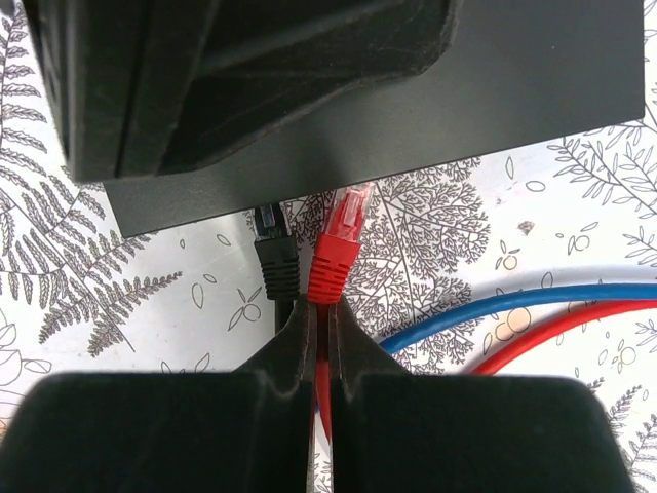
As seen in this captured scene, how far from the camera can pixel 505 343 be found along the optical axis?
16.2cm

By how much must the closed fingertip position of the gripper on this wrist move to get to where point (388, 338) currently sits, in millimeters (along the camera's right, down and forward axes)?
(24, 15, 7)

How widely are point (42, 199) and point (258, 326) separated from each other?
0.088 m

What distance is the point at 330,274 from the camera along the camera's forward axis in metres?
0.127

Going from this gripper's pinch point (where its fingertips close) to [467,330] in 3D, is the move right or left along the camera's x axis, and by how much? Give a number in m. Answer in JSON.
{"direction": "right", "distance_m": 0.056}

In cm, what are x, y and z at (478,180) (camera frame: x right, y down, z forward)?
(5.4, -2.5, 14.5)

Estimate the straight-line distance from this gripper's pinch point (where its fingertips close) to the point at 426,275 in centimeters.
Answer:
4.0

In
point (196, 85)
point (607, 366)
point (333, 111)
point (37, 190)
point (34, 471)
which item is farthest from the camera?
point (607, 366)

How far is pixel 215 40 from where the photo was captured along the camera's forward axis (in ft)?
0.150

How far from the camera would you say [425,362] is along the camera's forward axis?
0.162 metres

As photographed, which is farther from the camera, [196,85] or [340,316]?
[340,316]

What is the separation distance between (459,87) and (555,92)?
0.091 ft

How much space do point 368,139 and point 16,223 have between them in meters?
0.125

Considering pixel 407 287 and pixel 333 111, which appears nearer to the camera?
pixel 333 111

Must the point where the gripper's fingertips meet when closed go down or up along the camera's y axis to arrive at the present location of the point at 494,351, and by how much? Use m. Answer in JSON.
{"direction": "down", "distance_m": 0.022}

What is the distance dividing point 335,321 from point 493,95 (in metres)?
0.077

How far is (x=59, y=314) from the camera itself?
14.9 centimetres

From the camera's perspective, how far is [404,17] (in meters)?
0.072

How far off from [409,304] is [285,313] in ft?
0.158

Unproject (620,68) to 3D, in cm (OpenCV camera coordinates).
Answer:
(8.0, -5.0, 10.9)

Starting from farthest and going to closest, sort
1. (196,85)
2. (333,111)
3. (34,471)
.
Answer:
(333,111), (196,85), (34,471)

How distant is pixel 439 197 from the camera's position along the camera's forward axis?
0.146 meters

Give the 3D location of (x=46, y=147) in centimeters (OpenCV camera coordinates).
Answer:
(-9.5, -3.5, 13.4)

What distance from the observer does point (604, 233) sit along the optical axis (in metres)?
0.153

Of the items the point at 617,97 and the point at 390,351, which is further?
the point at 390,351

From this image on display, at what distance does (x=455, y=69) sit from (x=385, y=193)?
48 mm

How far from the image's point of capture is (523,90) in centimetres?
11.2
